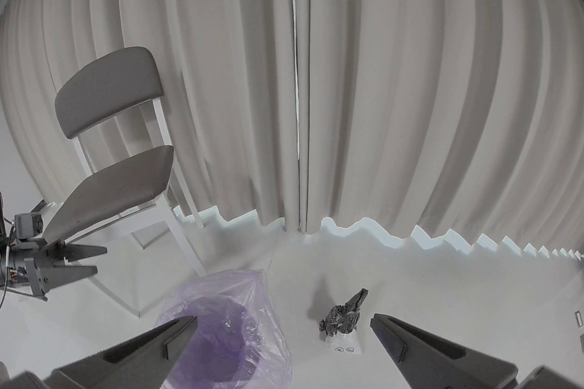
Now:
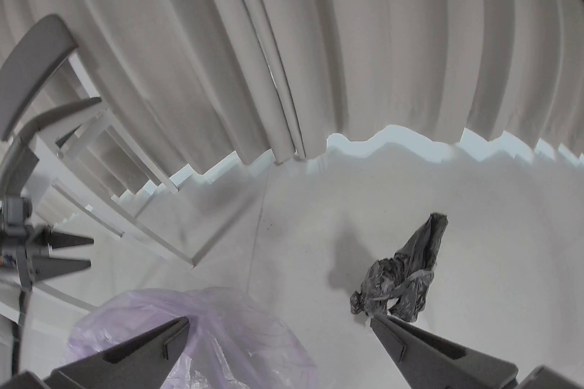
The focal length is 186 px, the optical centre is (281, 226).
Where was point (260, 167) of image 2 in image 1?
[271, 228]
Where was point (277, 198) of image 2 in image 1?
[282, 255]
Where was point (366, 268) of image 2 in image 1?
[329, 309]
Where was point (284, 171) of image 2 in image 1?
[288, 236]
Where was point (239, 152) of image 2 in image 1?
[260, 215]
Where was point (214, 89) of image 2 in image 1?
[259, 175]
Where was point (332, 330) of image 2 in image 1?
[306, 341]
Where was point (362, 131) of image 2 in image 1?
[345, 220]
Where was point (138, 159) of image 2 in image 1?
[178, 194]
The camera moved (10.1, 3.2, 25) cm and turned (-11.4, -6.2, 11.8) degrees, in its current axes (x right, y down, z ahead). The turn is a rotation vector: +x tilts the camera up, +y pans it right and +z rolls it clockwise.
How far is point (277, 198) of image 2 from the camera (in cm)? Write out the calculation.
Match in image 1: (282, 255)
Lens distortion: small
With the camera's turn undone = (282, 255) rotated by (11.4, 6.2, -11.8) degrees = (304, 215)
Parallax in x = 304 - 277 = 27 px
Pixels from centre = 304 - 281 = 23 px
Depth = (focal length * move right - pixels from centre * move ahead) / parallax = (186 * 10.1 - 23 * 25) / 27 = (1878.6 - 575) / 27 = 1303.6 / 27 = 48.3 cm
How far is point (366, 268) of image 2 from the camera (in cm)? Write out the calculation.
Match in image 1: (329, 309)
Lens distortion: too large to triangulate
Depth by eye: about 32.6 cm
